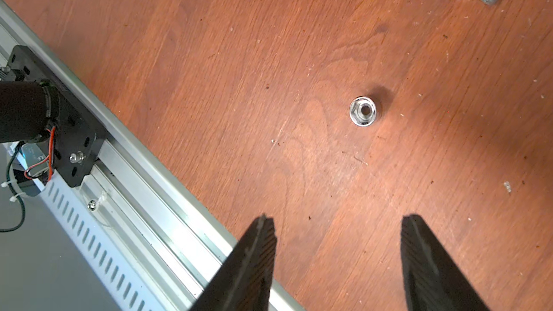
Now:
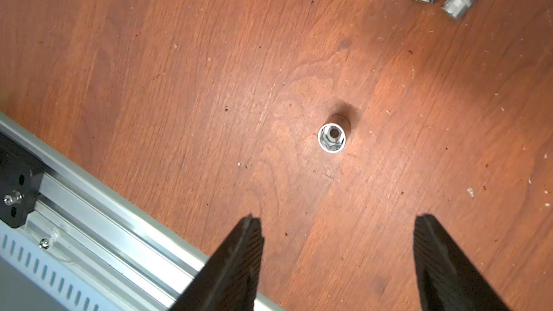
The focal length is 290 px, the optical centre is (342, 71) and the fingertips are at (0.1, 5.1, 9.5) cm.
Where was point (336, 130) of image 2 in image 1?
[368, 107]
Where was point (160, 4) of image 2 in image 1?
out of view
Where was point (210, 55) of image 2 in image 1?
[259, 37]
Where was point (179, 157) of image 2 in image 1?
[220, 131]
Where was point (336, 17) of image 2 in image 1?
[374, 4]
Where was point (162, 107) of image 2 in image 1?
[212, 83]
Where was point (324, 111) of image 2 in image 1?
[357, 92]
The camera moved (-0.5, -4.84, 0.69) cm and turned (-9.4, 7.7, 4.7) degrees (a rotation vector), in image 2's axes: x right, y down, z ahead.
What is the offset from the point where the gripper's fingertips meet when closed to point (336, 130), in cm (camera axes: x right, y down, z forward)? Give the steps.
Same point in image 1: (368, 107)
Lens distortion: small
With the camera's turn undone = (368, 107) rotated by (9.4, -7.7, -4.7) degrees = (330, 59)
Shift in y = 59 − 130 = -71 px
Pixels from centre = 59 − 71 = -12 px
Depth = (focal length × move down − pixels from centre × move ahead) / shift = (290 × (-4.84) − (-12) × 0.69) / (-71) = (-1403.6 − (-8.28)) / (-71) = -1395.32 / (-71) = 19.7 cm
Right of the camera ≈ -0.4 cm
Down from the camera ≈ 3.8 cm
Offset = (right, down, depth) − fingertips = (-0.4, 3.8, 19.7) − (0.1, 5.1, 9.5) = (-0.5, -1.3, 10.2) cm
Between the fingers? no
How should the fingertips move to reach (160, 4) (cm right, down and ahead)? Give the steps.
Same point in image 1: out of view, so can't triangulate
Depth by eye ≈ 23.1 cm
Right of the camera ≈ -14.5 cm
Down from the camera ≈ -4.9 cm
Offset = (right, down, depth) − fingertips = (-14.5, -4.9, 23.1) − (0.1, 5.1, 9.5) = (-14.6, -10.0, 13.6) cm
Between the fingers? no
